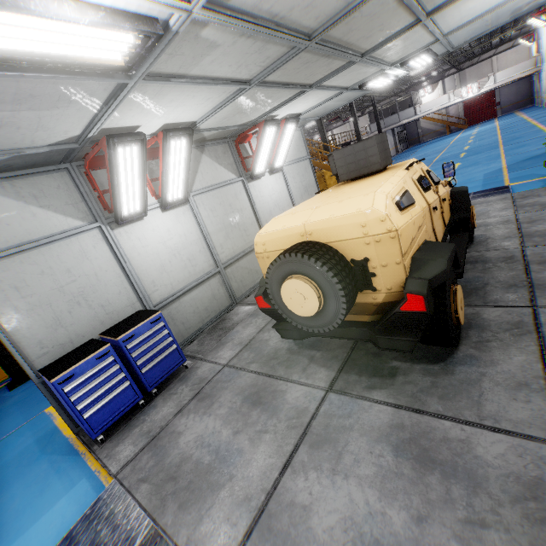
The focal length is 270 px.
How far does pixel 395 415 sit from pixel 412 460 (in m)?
0.46

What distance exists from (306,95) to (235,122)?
172cm

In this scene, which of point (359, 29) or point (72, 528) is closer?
point (72, 528)

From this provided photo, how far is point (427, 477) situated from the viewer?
2209 millimetres

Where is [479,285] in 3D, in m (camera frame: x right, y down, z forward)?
(3.26, 0.19, 4.30)

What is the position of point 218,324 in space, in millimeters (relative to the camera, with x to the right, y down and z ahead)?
(-1265, 1205, 6375)

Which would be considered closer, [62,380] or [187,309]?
[62,380]

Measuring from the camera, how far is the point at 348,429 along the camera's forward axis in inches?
111

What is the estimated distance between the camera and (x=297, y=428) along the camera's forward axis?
3053mm

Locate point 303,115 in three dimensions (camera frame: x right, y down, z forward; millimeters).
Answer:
(932, -4842, 8398)

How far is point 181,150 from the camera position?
5242 millimetres

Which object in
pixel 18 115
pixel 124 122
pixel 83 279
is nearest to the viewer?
pixel 18 115

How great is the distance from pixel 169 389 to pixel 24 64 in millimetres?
4387

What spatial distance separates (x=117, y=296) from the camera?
5062mm

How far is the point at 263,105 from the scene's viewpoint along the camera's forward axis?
5727 millimetres

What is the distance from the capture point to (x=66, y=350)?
4.44 m

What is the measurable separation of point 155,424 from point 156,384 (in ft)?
2.54

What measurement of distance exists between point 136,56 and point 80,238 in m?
3.36

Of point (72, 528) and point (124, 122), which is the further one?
point (124, 122)

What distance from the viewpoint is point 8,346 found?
153 inches

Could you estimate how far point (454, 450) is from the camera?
2.32 m

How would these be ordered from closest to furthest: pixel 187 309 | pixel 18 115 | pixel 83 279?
pixel 18 115
pixel 83 279
pixel 187 309

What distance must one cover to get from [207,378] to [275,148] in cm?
660
